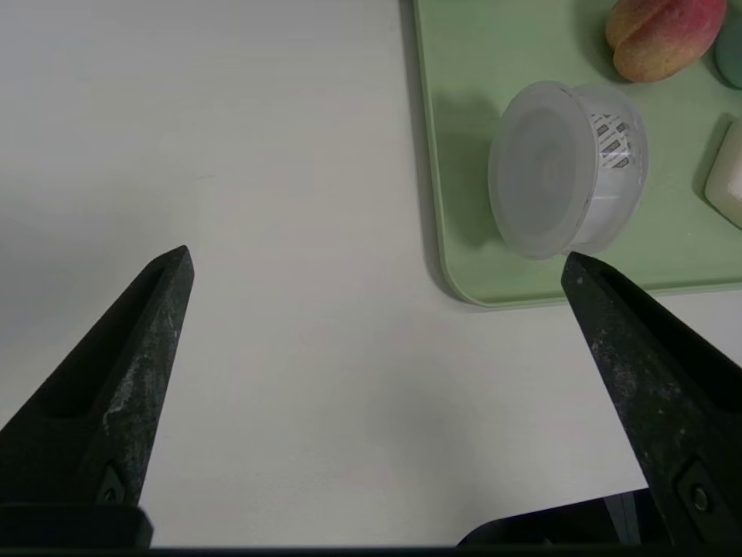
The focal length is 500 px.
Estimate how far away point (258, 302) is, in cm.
30.6
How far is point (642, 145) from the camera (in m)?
0.268
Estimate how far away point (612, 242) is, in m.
0.285
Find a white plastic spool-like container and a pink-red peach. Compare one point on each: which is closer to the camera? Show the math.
White plastic spool-like container: at (570, 159), depth ~ 27.2 cm
Pink-red peach: at (663, 32), depth ~ 34.0 cm
Comparison: 27.2 < 34.0
Answer: white plastic spool-like container
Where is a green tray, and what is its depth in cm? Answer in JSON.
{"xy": [498, 45], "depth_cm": 37.1}
